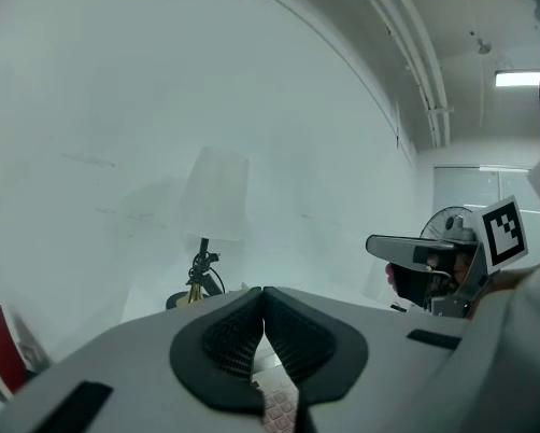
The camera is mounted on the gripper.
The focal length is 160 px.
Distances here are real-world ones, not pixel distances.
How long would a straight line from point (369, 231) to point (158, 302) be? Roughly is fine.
123cm
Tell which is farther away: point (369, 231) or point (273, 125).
My answer is point (369, 231).
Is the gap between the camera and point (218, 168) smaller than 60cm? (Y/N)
Y.
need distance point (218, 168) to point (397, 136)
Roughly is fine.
About 193cm, straight-line.
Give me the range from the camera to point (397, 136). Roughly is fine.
135cm from the camera.
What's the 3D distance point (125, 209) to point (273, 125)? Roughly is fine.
Around 53cm.
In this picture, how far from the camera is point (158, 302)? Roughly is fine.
I'd estimate 33cm.
